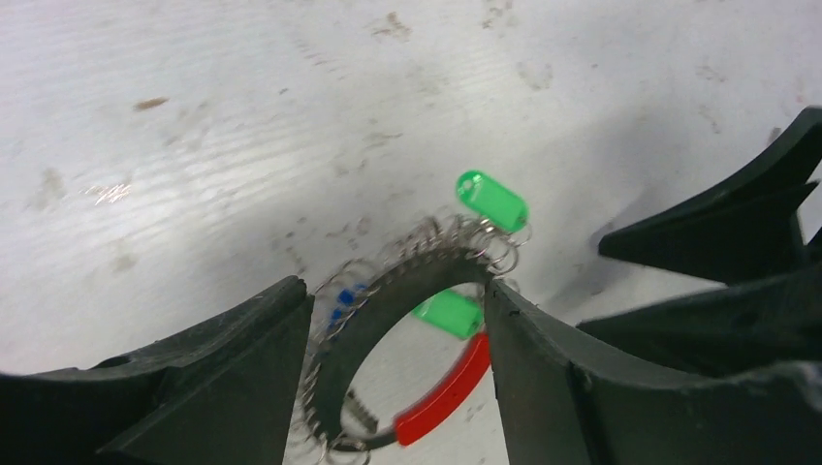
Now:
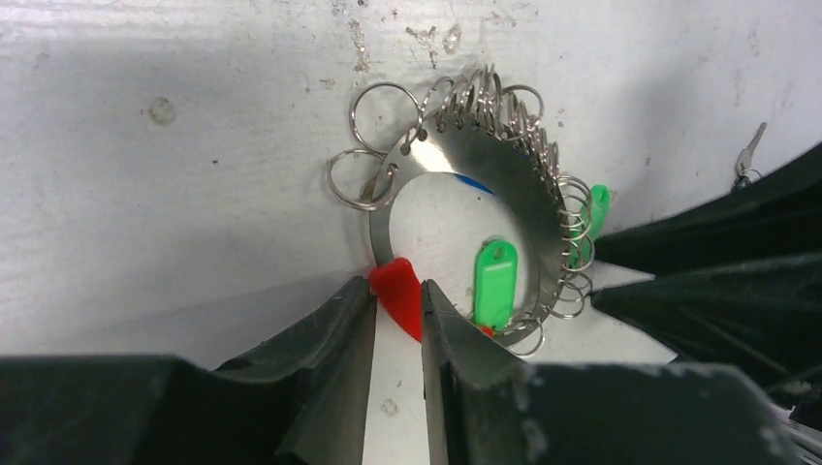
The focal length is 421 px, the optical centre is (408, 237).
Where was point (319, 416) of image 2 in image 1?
on the gripper
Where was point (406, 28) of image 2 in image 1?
[326, 234]
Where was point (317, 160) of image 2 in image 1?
hidden
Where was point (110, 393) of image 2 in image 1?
on the gripper
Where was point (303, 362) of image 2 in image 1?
on the gripper
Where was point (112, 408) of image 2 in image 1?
on the gripper
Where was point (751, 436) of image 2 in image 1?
on the gripper
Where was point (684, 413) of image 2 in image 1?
on the gripper
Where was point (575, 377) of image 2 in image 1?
on the gripper
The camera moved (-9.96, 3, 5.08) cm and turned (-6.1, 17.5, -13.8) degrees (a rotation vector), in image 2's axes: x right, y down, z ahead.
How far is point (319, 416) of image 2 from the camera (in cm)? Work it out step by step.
Same point in image 1: it moves with the camera, so can't triangulate
Estimated depth ≈ 6.8 cm
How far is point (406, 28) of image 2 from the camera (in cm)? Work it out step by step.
Same point in image 1: (326, 234)
Lens distortion: small
With the camera's turn undone = (326, 234) rotated by (6.1, -17.5, 13.8) degrees = (188, 147)
Disparity in x = 188 - 406 = -218 px
Pixels from centre = 188 - 408 = -220 px
Depth = (focal length × move right - pixels from centre × move ahead) / disparity = (421 × (-9.96) - (-220) × 5.08) / (-218) = (-4193.16 - (-1117.6)) / (-218) = -3075.56 / (-218) = 14.1 cm
